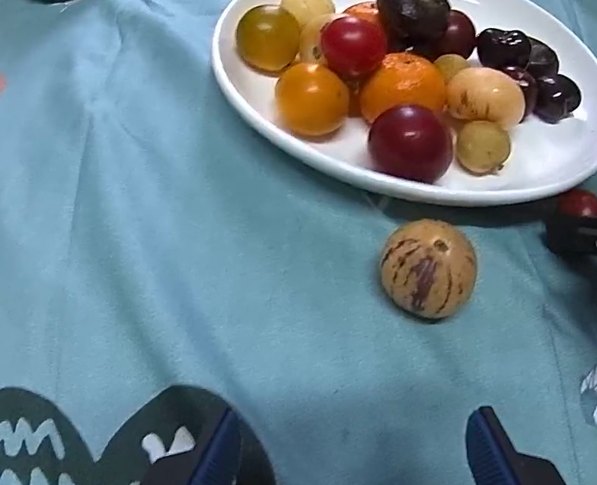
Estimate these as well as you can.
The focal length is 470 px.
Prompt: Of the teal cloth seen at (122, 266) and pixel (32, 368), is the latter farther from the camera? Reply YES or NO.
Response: NO.

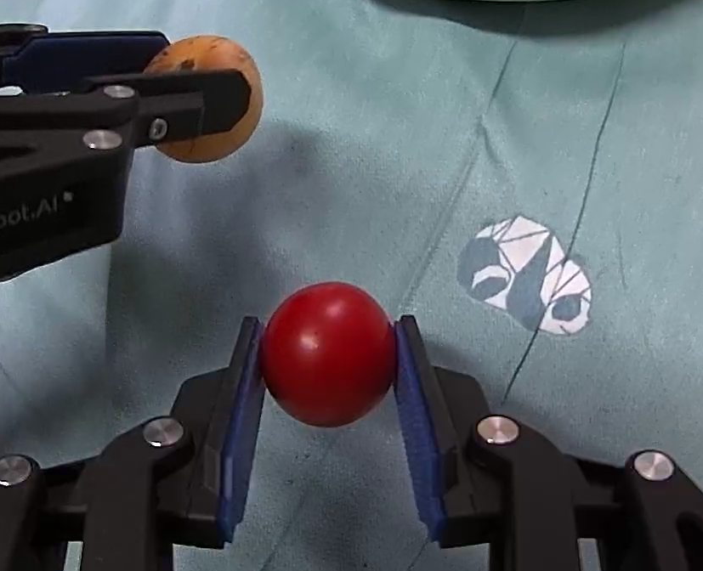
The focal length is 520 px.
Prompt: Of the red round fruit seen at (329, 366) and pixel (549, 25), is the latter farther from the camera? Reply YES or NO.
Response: YES.

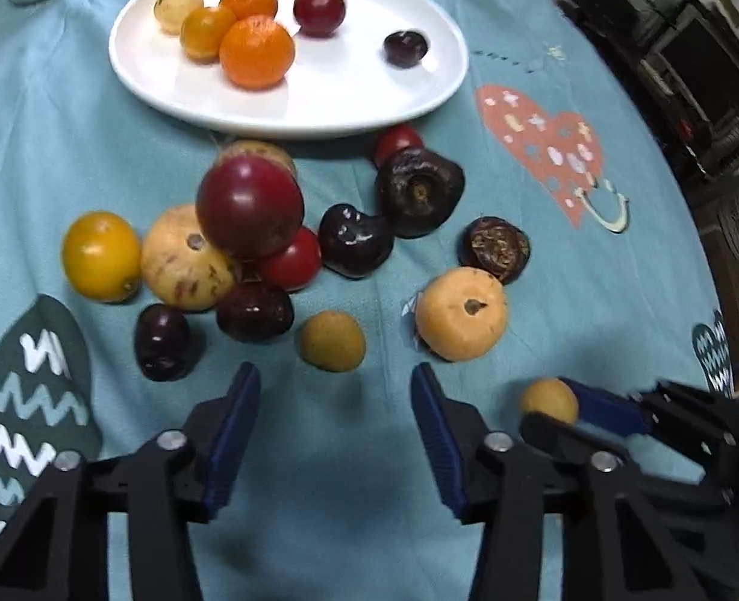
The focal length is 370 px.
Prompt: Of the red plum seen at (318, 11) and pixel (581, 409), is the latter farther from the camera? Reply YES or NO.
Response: NO.

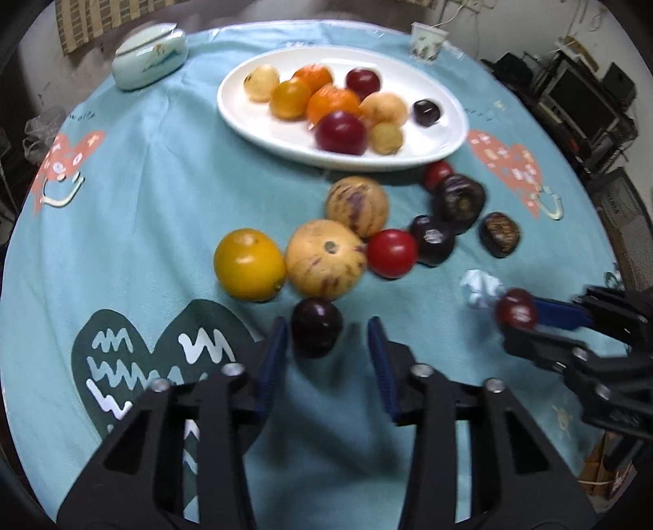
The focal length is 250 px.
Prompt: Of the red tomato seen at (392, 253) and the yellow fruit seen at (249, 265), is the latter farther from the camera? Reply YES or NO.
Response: NO.

